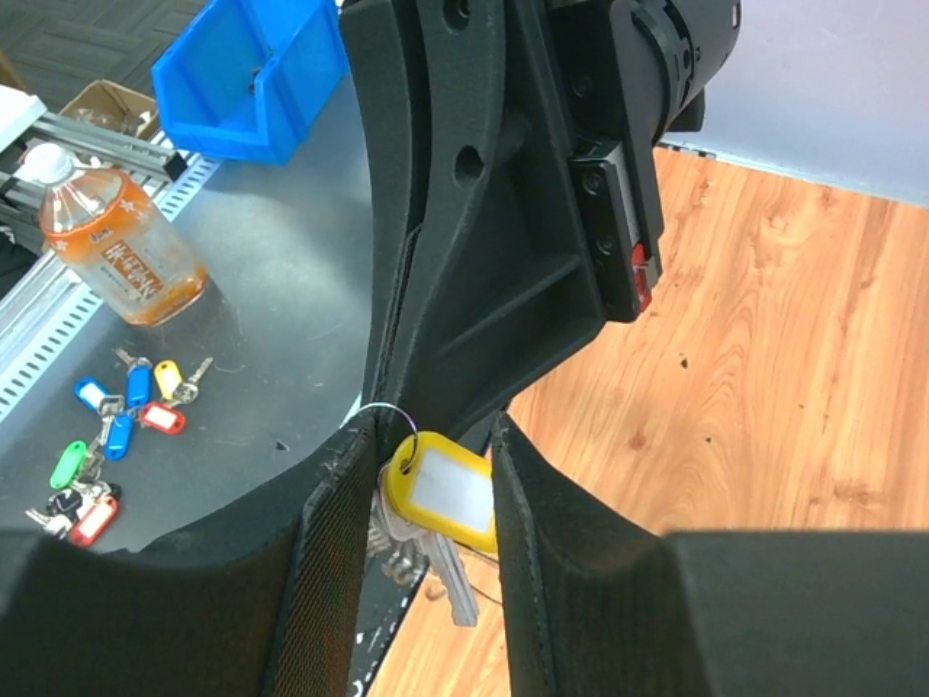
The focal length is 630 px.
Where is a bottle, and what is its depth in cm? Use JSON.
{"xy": [112, 235], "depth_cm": 55.6}
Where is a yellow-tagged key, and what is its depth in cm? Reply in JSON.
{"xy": [436, 478], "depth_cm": 14.8}
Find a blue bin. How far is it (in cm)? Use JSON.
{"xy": [218, 102], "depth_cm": 80.6}
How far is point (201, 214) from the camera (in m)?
0.745
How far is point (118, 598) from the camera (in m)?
0.041
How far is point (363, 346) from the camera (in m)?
0.618
